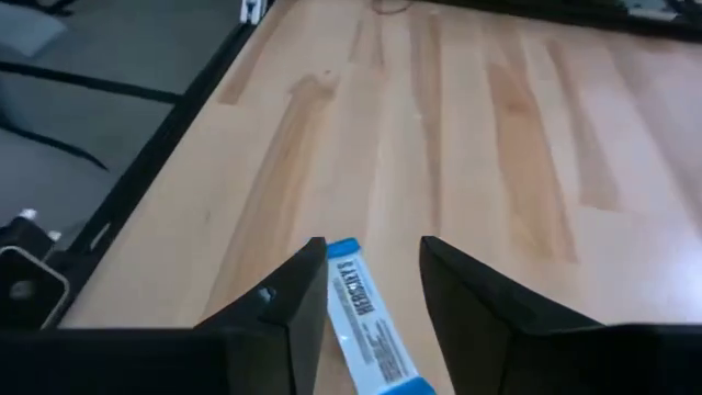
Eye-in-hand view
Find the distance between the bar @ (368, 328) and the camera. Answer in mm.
174mm
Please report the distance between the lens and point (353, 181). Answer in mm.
241mm
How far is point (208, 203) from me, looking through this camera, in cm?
22.1cm
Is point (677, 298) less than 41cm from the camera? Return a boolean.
True
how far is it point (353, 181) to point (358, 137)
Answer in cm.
4.4cm
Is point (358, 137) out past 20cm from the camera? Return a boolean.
True
